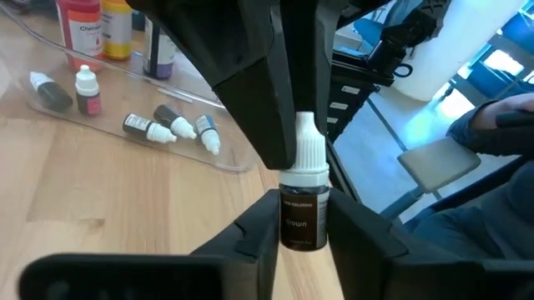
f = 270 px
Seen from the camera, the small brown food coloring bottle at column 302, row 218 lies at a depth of 0.09 meters.
